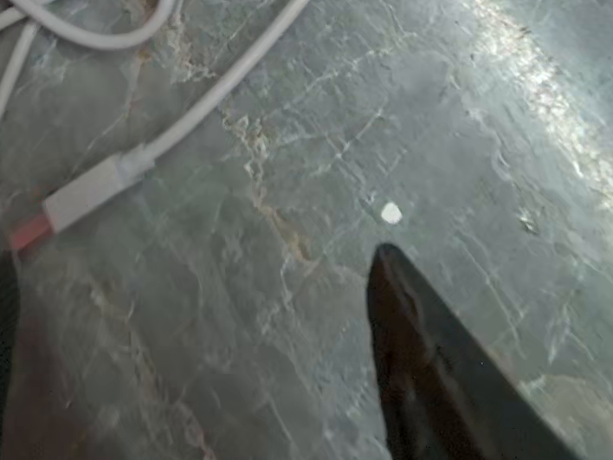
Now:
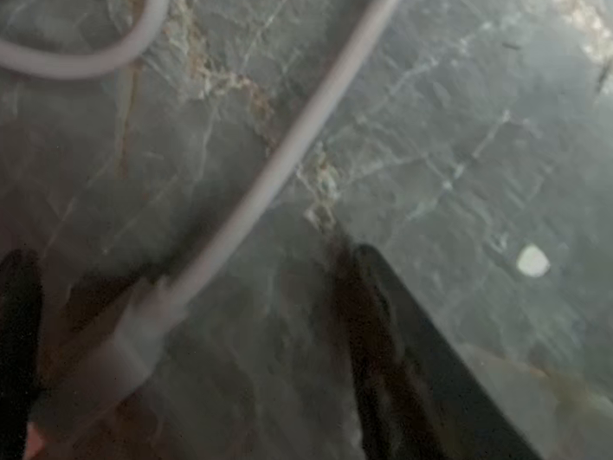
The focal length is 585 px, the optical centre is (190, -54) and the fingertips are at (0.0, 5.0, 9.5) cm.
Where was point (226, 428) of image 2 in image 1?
[177, 313]
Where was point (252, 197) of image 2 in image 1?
[193, 110]
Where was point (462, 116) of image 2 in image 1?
[351, 110]
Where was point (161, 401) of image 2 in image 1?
[135, 289]
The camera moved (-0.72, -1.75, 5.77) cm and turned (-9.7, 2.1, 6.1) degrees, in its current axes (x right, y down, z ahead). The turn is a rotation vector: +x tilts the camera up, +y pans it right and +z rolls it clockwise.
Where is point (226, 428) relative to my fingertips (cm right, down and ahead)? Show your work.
Match in image 1: (177, 313)
Lens distortion: small
With the camera's turn undone = (177, 313) rotated by (9.7, -2.1, -6.1) degrees = (188, 188)
Disparity in y = 188 - 428 = -240 px
Pixels from centre = 188 - (-54) = 242 px
Depth = (focal length * move down - pixels from centre * move ahead) / disparity = (585 * (-1.75) - 242 * 5.77) / (-240) = (-1023.75 - 1396.34) / (-240) = -2420.09 / (-240) = 10.1 cm
Right of the camera: about 0.6 cm
Down from the camera: about 7.8 cm
From the fingertips = (right, down, depth) - fingertips = (0.6, 7.8, 10.1) - (0.0, 5.0, 9.5) = (0.6, 2.8, 0.6) cm
Between the fingers? no
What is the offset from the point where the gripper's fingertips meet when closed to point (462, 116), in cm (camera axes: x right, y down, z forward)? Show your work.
Match in image 1: (351, 110)
Lens distortion: small
With the camera's turn undone = (351, 110) rotated by (9.7, -2.1, -6.1) degrees = (334, -10)
Disparity in x = 334 - 462 = -128 px
Pixels from centre = 334 - 190 = 144 px
Depth = (focal length * move right - pixels from centre * move ahead) / disparity = (585 * (-0.72) - 144 * 5.77) / (-128) = (-421.2 - 830.88) / (-128) = -1252.08 / (-128) = 9.8 cm
Right of the camera = (x - centre x) * depth / focal length = (462 - 190) * 9.8 / 585 = 4.6 cm
Down from the camera = (y - centre y) * depth / focal length = (116 - (-54)) * 9.8 / 585 = 2.8 cm
From the fingertips = (right, down, depth) - fingertips = (4.6, 2.8, 9.8) - (0.0, 5.0, 9.5) = (4.6, -2.2, 0.3) cm
Between the fingers? no
